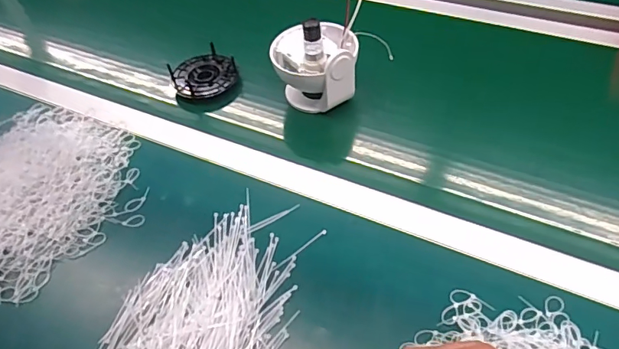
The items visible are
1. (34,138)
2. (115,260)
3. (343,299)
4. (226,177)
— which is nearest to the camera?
(343,299)

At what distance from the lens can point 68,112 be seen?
67.6cm

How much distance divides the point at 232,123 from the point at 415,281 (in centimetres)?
36.8

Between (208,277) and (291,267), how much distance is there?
0.09 m

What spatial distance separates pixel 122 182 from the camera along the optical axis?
1.892ft

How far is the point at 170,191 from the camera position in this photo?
562 mm

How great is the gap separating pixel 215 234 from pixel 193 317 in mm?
99

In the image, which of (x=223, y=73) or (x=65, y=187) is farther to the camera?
(x=223, y=73)

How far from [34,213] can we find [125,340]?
216 millimetres

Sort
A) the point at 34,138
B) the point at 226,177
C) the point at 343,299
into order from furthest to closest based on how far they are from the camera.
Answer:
the point at 34,138 > the point at 226,177 > the point at 343,299

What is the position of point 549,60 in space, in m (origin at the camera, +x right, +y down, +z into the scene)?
(0.518, -0.245, 0.973)

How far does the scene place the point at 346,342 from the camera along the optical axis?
0.43m

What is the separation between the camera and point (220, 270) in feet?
1.58

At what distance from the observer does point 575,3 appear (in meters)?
0.77

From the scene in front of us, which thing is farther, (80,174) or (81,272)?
(80,174)

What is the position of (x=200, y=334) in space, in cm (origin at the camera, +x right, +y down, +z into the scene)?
(-10.4, 15.3, 43.6)

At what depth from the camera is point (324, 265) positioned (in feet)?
1.58

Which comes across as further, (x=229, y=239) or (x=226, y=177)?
(x=226, y=177)

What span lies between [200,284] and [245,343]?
81mm

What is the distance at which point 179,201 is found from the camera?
21.67 inches

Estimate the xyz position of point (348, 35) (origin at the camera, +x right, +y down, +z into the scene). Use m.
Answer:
(0.054, -0.192, 0.627)

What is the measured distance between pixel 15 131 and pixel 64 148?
0.332 ft

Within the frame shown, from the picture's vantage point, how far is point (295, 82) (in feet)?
1.97
